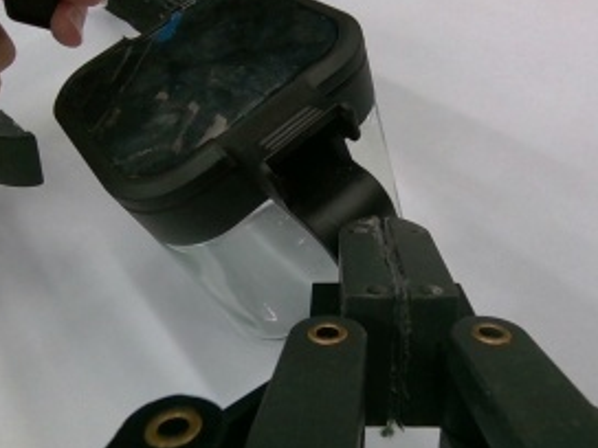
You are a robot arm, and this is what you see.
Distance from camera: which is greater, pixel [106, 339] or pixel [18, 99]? pixel [18, 99]
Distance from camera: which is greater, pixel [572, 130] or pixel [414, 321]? pixel [572, 130]
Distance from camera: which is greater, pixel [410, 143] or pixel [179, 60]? pixel [410, 143]
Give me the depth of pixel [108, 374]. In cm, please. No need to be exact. 19
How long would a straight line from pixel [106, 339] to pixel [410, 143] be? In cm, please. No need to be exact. 15
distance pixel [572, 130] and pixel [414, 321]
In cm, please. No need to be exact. 16
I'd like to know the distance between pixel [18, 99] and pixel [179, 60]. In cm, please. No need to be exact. 26
